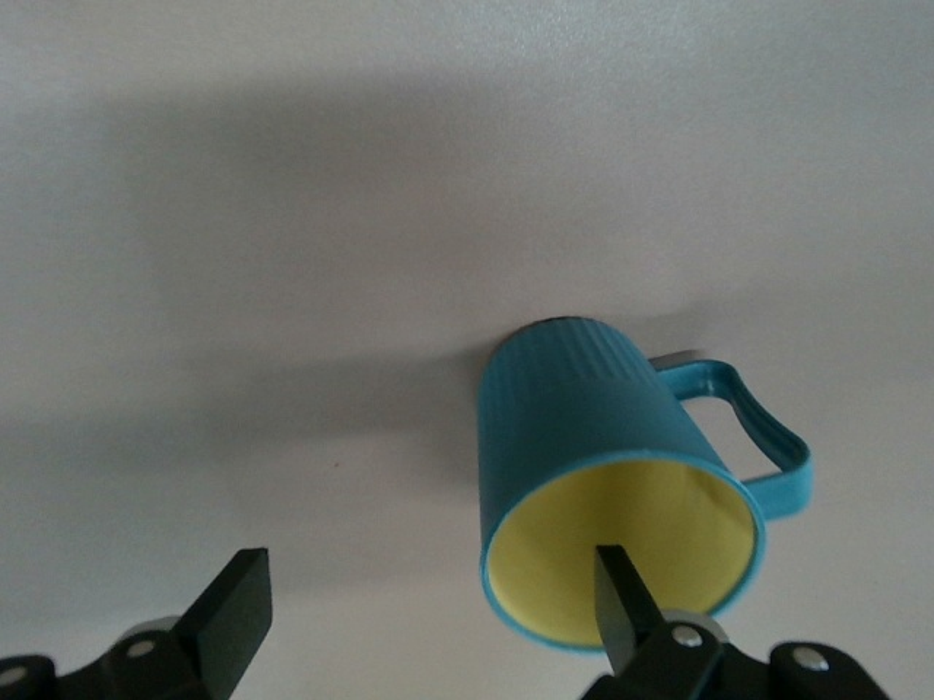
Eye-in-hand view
Q: Someone sees this photo directly on a screen. Which half, right or left, should they look at to find the handle at pixel (782, 495)?
A: Right.
Q: In Hebrew reading order, which of the mug at pixel (594, 455) or the handle at pixel (782, 495) would be read first?
A: The handle.
